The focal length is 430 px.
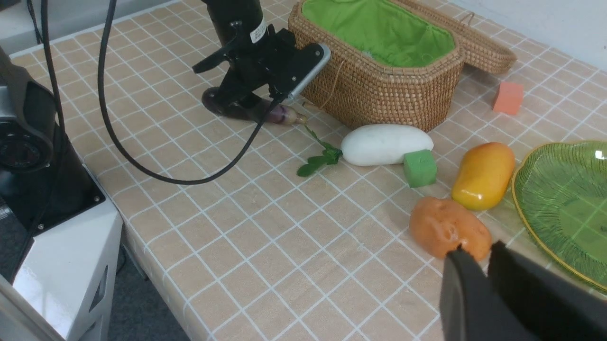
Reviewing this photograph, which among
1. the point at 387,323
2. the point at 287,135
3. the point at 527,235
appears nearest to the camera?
the point at 387,323

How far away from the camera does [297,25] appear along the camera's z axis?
2.059ft

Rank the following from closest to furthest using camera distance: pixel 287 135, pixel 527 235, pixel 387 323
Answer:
1. pixel 387 323
2. pixel 527 235
3. pixel 287 135

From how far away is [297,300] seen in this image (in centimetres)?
47.5

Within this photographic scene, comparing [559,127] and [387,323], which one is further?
[559,127]

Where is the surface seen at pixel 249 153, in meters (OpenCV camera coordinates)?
(-0.092, -0.036, 0.627)

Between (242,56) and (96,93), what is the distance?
1.160 feet

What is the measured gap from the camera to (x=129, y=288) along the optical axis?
1.314 meters

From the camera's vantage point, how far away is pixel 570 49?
807 millimetres

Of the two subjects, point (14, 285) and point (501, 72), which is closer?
point (14, 285)

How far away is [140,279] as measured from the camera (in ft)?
4.381

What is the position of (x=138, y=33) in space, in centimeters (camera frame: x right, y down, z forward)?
(-34.0, -28.3, 84.4)

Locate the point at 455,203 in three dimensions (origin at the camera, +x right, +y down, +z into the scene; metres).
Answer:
(0.166, 0.030, 0.503)

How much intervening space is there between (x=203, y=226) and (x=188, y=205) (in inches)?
1.60

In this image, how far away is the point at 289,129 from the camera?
2.177ft

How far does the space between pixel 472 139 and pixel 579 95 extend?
240mm

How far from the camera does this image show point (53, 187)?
50.7cm

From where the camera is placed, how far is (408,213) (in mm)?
558

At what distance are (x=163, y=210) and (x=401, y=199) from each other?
31.1 centimetres

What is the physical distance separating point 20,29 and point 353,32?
0.668m

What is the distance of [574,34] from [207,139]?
684mm

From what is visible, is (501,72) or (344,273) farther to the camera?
(501,72)

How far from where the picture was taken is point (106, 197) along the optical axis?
0.571m
